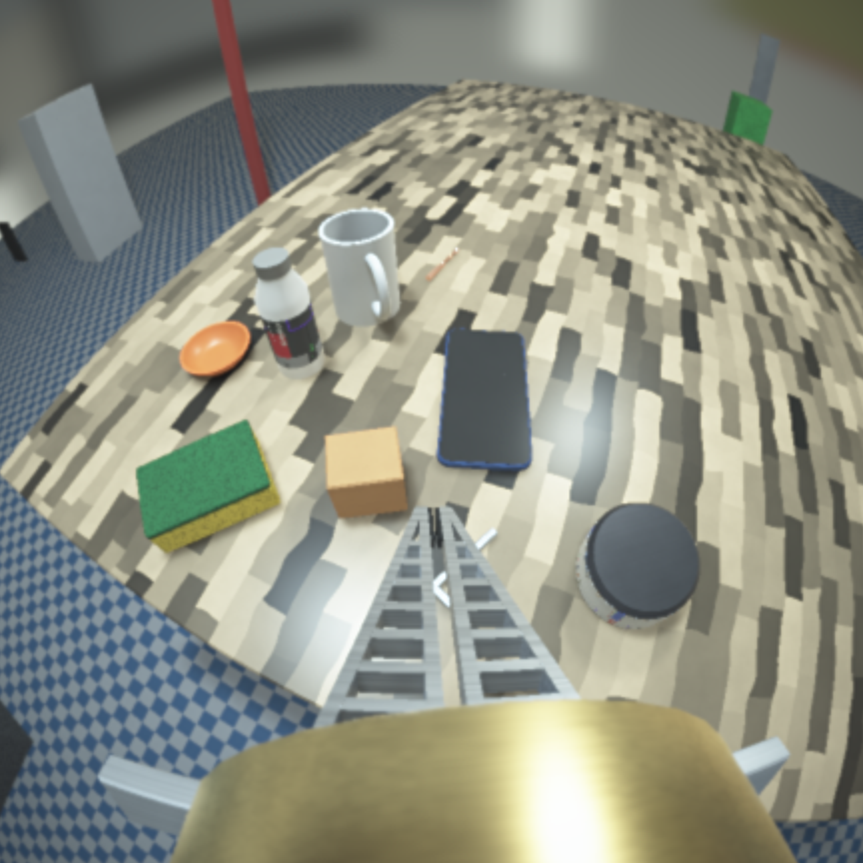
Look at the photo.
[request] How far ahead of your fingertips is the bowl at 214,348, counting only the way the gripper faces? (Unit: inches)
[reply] 12.1 inches in the pointing direction.
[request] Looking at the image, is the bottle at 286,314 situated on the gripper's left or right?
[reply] Left, judging by the image.
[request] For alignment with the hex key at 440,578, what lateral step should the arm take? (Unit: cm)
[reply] Should be 1.1 centimeters right.
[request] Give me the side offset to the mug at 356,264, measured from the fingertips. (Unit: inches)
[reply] Looks like 2.3 inches left.
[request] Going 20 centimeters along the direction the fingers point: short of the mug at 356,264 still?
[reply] yes
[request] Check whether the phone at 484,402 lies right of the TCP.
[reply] yes
